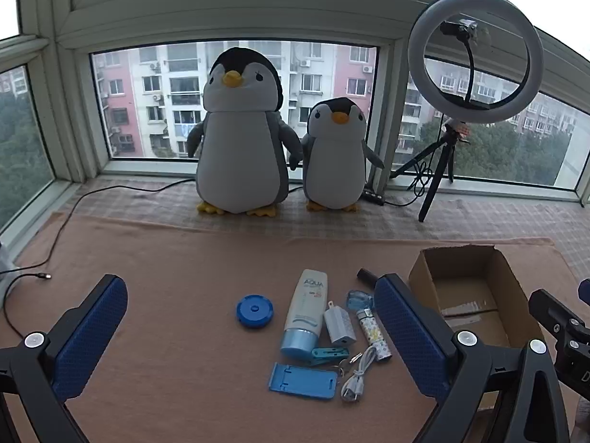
Input: Between the patterned lighter at pixel [375, 342] and the teal clip at pixel [329, 355], what's the distance?
1: 12.5 cm
2: 6.7 cm
Output: 2
Input: Between the white plug adapter at pixel [339, 327] and the round blue lid at pixel [255, 310], what's the distance?
1: 11.1 cm
2: 7.3 cm
Output: 1
Input: Between the pink cloth at pixel [171, 423] and the blue phone stand at pixel [303, 380], what's the distance?
1: 34.5 cm
2: 15.9 cm
Output: 2
Input: How far should the jaws open to grab the round blue lid?
1: 3.3 cm
2: 4.9 cm
Output: 2
Input: What's farther from the viewpoint: the pink cloth or the blue phone stand?
1: the pink cloth
2: the blue phone stand
Output: 2
